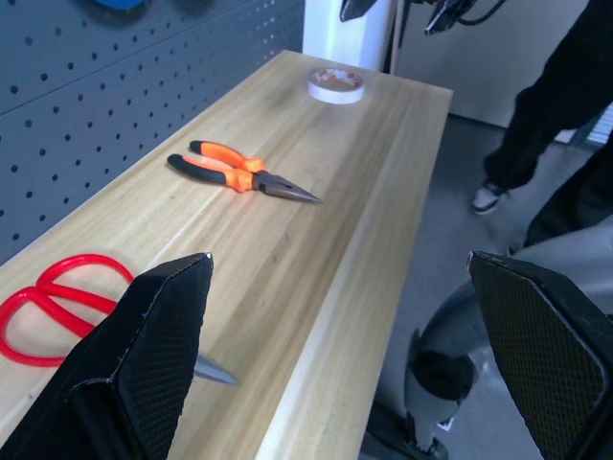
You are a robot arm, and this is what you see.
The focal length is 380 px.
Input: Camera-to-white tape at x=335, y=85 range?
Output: about 0.521 metres
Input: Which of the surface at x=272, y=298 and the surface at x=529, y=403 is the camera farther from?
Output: the surface at x=272, y=298
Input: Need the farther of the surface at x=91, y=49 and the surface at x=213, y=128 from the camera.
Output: the surface at x=213, y=128
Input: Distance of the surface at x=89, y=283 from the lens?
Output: about 0.279 metres
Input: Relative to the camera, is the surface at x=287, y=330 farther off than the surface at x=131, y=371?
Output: yes
